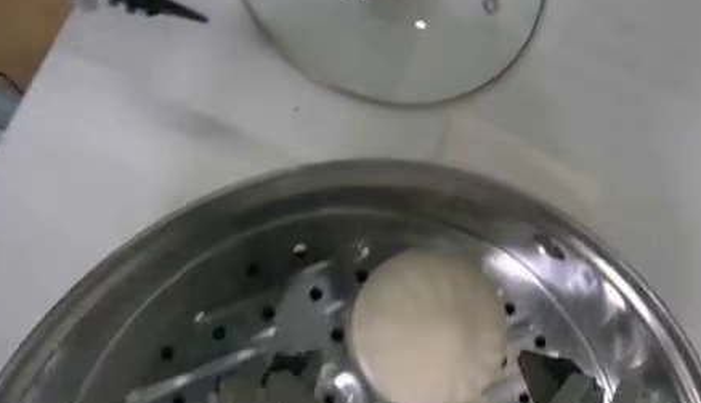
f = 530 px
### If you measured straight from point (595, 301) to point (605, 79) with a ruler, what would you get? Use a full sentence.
The segment joining point (595, 301) and point (605, 79) has a length of 32.9 centimeters.

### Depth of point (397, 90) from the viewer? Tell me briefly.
Point (397, 90) is at a depth of 45.2 centimeters.

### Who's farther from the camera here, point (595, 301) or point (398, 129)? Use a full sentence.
Comparing how far point (595, 301) and point (398, 129) are from the camera, the farther is point (398, 129).

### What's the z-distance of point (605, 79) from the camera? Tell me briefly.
The depth at point (605, 79) is 48.5 centimeters.

